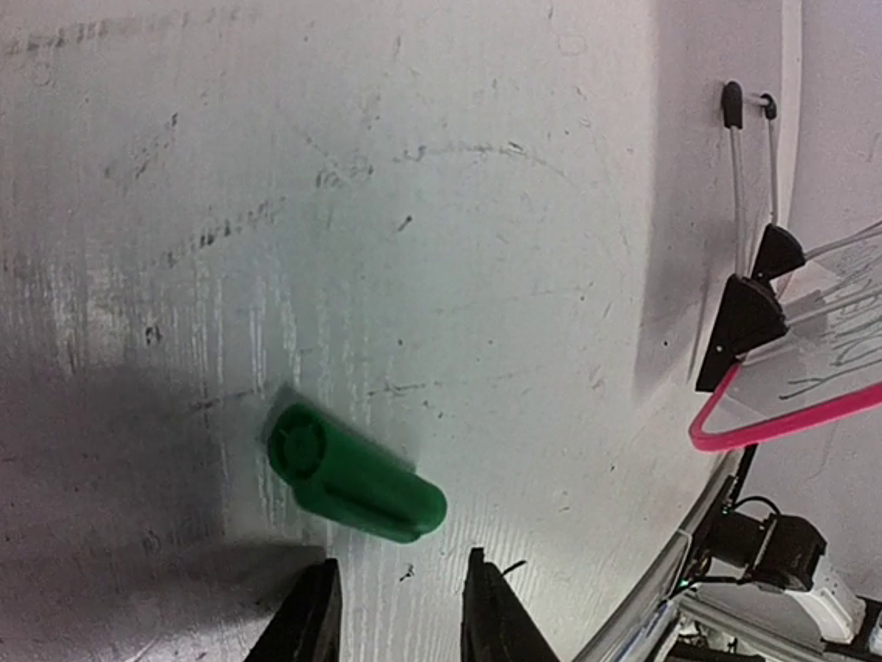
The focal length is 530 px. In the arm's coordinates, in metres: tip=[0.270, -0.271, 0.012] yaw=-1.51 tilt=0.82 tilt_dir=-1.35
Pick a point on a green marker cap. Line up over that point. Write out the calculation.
Green marker cap: pixel (355, 475)
Where the gripper would land: (358, 547)
Gap right in the image ~ -0.006 m
Gap up in the image ~ 0.026 m
Image right, in the arm's axes = (cos(yaw), sin(yaw)) = (cos(-1.51), sin(-1.51)) = (0.061, -0.998)
Image up, in the arm's axes = (-sin(yaw), cos(yaw)) = (0.998, 0.061)
Move = gap right * image right + gap up * image up = -0.006 * (0.061, -0.998) + 0.026 * (0.998, 0.061) = (0.026, 0.008) m
Target = tip + move = (0.270, -0.271) + (0.026, 0.008) = (0.296, -0.263) m
Length of the move = sqrt(0.026**2 + 0.008**2) = 0.027 m
Lined up before moving (within 0.02 m)? 0.027 >= 0.02, so no
